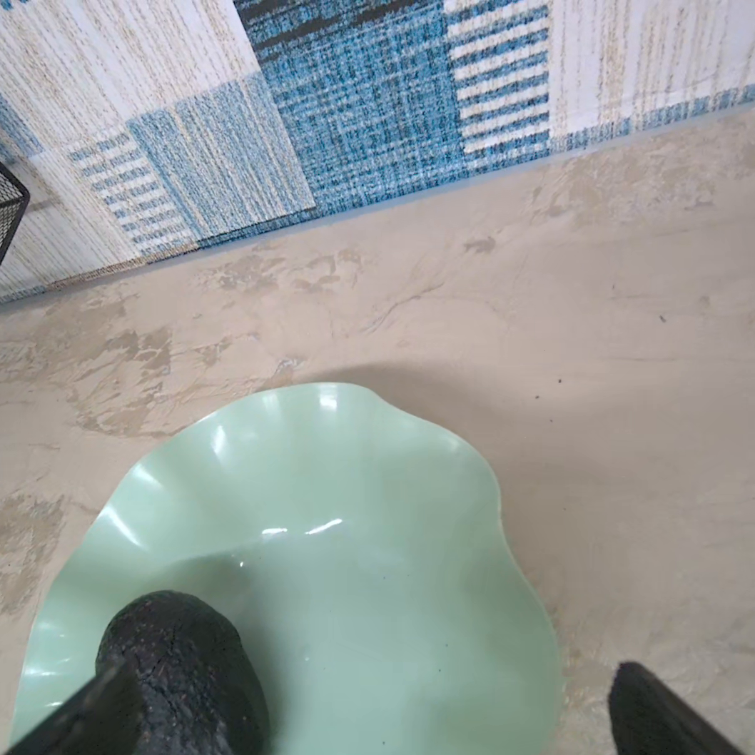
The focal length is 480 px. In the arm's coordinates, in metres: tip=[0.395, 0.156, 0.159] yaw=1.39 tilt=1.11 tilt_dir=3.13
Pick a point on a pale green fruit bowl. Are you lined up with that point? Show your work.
Pale green fruit bowl: pixel (313, 509)
Spot straight below the gripper: (454, 735)
Offset right in the picture ≈ -0.070 m
Offset up in the picture ≈ 0.102 m
Picture right, in the arm's axes = (cos(yaw), sin(yaw)) = (cos(1.39), sin(1.39)) = (0.180, 0.984)
Picture up, in the arm's axes = (-sin(yaw), cos(yaw)) = (-0.984, 0.180)
Move = offset right × picture right + offset up × picture up = -0.070 × (0.180, 0.984) + 0.102 × (-0.984, 0.180) = (-0.113, -0.051) m
Goal = tip + move = (0.395, 0.156) + (-0.113, -0.051) = (0.282, 0.105) m
Distance to move = √((-0.113)² + (-0.051)²) = 0.124 m
Lined up (within 0.02 m)? 0.124 ≥ 0.02, so no
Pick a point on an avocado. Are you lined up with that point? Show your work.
Avocado: pixel (204, 721)
Spot straight below the gripper: (454, 735)
Offset right in the picture ≈ -0.102 m
Offset up in the picture ≈ 0.008 m
Picture right, in the arm's axes = (cos(yaw), sin(yaw)) = (cos(1.39), sin(1.39)) = (0.180, 0.984)
Picture up, in the arm's axes = (-sin(yaw), cos(yaw)) = (-0.984, 0.180)
Move = offset right × picture right + offset up × picture up = -0.102 × (0.180, 0.984) + 0.008 × (-0.984, 0.180) = (-0.026, -0.099) m
Goal = tip + move = (0.395, 0.156) + (-0.026, -0.099) = (0.369, 0.057) m
Distance to move = √((-0.026)² + (-0.099)²) = 0.102 m
Lined up (within 0.02 m)? 0.102 ≥ 0.02, so no
